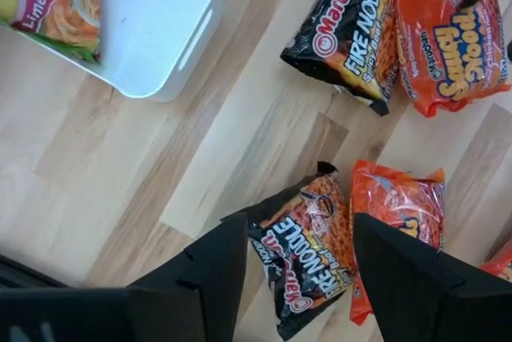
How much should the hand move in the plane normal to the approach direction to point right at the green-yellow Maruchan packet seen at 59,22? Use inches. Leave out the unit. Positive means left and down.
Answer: 7.4, -3.5
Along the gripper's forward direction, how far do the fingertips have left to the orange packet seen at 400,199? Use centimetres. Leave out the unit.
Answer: 17.2
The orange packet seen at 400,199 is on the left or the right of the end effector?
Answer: right
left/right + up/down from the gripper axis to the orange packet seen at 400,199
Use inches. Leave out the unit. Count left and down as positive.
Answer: -4.4, 2.6
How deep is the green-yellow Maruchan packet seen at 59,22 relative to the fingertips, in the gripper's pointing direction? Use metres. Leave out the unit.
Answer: 0.183
